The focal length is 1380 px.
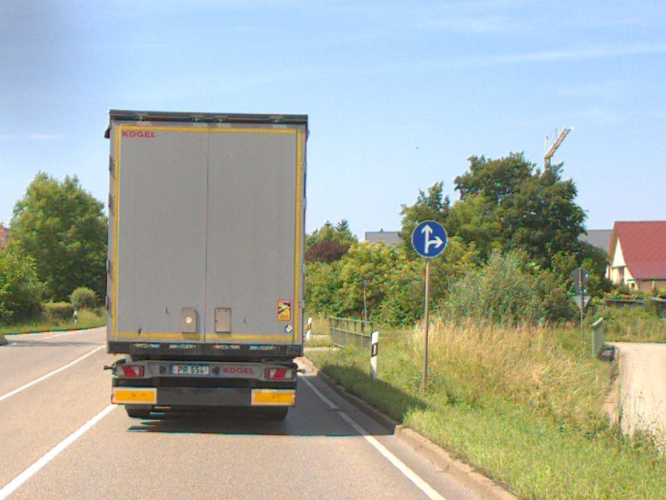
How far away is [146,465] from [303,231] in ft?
14.6

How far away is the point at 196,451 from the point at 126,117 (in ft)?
14.0

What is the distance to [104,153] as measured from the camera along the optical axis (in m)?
17.2

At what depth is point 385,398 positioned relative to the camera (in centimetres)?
2112

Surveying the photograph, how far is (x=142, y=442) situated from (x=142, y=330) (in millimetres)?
1433

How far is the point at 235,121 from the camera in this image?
17367 millimetres

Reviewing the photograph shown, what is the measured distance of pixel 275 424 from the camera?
19.3 m

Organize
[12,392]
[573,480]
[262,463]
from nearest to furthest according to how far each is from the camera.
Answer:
[573,480]
[262,463]
[12,392]

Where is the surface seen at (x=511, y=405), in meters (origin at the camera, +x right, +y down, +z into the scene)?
(2.65, 2.20, 20.66)

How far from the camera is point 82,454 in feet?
47.8

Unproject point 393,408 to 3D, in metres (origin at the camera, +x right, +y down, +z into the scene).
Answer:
(0.87, 2.19, 20.03)

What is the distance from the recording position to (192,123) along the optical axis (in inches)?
682

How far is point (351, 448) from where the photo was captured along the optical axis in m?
15.9

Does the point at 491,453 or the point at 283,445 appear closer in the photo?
the point at 491,453

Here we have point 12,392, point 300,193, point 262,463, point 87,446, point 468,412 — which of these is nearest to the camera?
point 262,463

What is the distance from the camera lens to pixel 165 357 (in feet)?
64.6

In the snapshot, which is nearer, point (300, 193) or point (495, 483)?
point (495, 483)

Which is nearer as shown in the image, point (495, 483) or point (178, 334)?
point (495, 483)

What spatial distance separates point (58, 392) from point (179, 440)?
9.65 metres

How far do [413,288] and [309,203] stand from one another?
6297 cm

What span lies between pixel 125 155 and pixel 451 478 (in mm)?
6327

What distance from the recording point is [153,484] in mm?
12544

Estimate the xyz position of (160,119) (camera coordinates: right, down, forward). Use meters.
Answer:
(-2.15, -1.54, 17.23)
